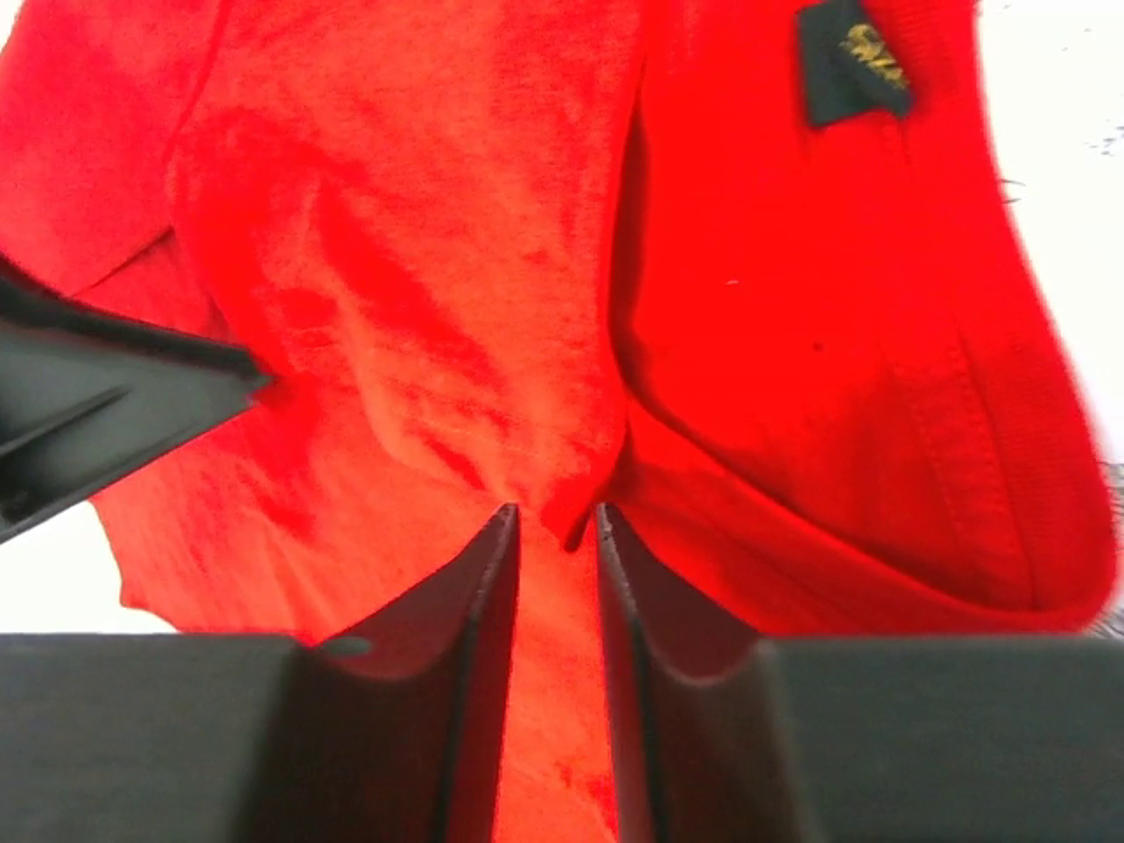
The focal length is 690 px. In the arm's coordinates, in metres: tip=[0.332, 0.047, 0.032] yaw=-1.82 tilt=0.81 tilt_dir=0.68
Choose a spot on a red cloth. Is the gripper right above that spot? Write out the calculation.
Red cloth: pixel (404, 264)
Where the gripper would land: (583, 501)
Gap right in the picture ≈ -0.060 m
Gap up in the picture ≈ 0.046 m
Picture right, in the arm's axes = (cos(yaw), sin(yaw)) = (cos(-1.82), sin(-1.82)) = (-0.247, -0.969)
Picture up, in the arm's axes = (-sin(yaw), cos(yaw)) = (0.969, -0.247)
Move = gap right × picture right + gap up × picture up = -0.060 × (-0.247, -0.969) + 0.046 × (0.969, -0.247) = (0.059, 0.047) m
Goal = tip + move = (0.332, 0.047) + (0.059, 0.047) = (0.391, 0.094) m
Distance to move = √(0.059² + 0.047²) = 0.075 m
Lined up (within 0.02 m)? 0.075 ≥ 0.02, so no
